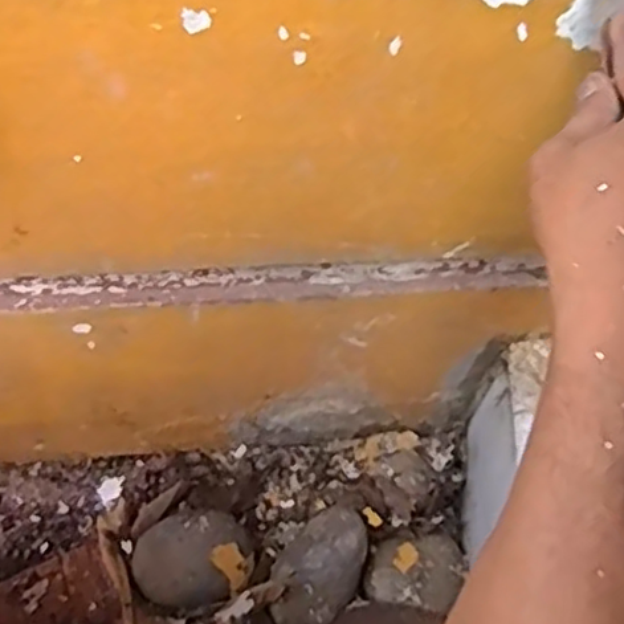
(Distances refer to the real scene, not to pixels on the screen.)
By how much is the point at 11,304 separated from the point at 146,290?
0.102 m

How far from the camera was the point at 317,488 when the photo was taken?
0.837 m

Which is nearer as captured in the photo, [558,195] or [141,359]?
[558,195]

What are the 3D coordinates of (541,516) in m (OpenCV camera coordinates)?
(0.084, 0.074, 0.317)

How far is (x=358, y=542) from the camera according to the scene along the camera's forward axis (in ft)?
2.512

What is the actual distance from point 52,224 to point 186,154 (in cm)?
10.7

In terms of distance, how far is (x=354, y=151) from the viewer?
0.524 metres

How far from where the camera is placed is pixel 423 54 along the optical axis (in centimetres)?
46.7

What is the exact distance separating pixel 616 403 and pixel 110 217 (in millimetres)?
348

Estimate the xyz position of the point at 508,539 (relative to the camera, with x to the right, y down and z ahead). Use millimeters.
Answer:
(73, 85, 324)

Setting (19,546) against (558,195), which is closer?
(558,195)

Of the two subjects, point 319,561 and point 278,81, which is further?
point 319,561

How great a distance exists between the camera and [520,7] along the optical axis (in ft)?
1.480

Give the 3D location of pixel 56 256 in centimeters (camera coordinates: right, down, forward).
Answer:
(-17.9, -3.9, 56.5)

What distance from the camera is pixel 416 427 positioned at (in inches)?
33.98

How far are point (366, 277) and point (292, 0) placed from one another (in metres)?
0.272

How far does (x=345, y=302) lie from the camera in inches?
26.22

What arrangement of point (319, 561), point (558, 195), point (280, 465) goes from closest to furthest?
point (558, 195) < point (319, 561) < point (280, 465)

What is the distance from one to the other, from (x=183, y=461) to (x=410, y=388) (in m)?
0.231

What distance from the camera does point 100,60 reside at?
43.8 centimetres

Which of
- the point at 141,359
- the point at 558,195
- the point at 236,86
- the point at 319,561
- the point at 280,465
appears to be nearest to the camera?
the point at 558,195

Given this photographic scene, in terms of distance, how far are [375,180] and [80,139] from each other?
19.5cm

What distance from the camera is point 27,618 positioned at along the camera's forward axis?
71.6 centimetres
